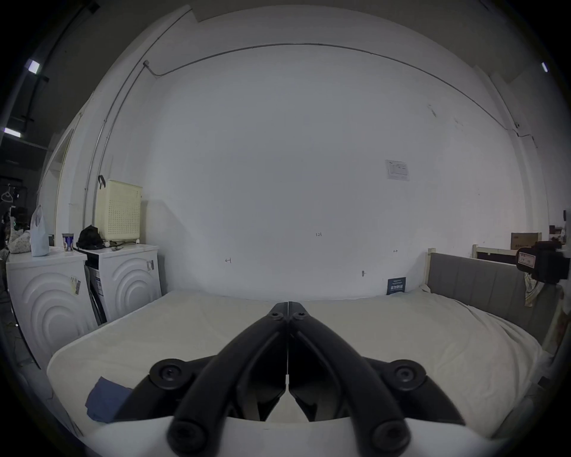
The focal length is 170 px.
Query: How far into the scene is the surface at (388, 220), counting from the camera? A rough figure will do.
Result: 113 cm
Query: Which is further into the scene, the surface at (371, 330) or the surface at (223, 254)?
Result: the surface at (223, 254)
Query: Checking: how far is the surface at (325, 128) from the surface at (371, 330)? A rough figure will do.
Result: 138 cm
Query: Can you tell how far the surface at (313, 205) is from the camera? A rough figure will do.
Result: 116 cm
